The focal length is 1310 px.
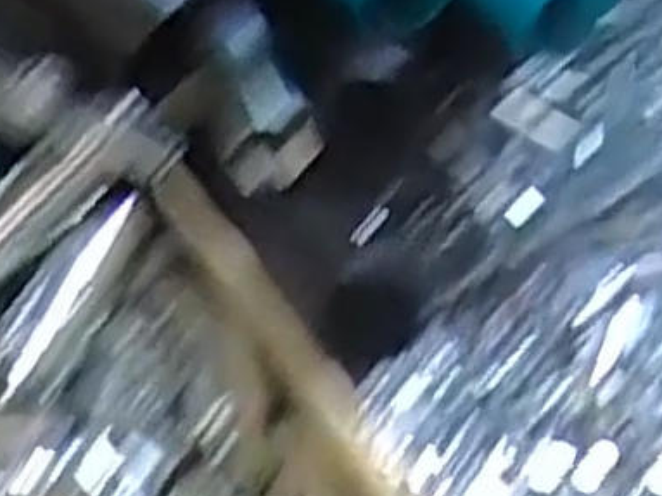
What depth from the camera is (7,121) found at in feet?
1.330

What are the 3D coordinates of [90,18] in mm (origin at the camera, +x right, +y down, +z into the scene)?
(-73, -71, 418)

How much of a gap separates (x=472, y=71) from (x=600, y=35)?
0.162 ft

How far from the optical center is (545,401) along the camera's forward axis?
354 millimetres

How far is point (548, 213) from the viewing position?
15.51 inches

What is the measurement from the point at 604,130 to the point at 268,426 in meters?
0.142

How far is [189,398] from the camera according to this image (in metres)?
0.386

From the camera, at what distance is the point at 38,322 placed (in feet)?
1.288

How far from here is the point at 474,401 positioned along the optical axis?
0.357 m

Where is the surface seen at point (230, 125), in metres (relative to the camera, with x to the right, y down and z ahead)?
(-0.029, -0.036, 0.395)

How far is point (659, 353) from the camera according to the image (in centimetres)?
35.9

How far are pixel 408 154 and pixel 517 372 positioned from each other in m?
0.083

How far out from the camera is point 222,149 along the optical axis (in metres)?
0.394

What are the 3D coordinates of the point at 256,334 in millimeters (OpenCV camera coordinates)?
(-21, 25, 380)

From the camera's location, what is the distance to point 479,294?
14.85 inches
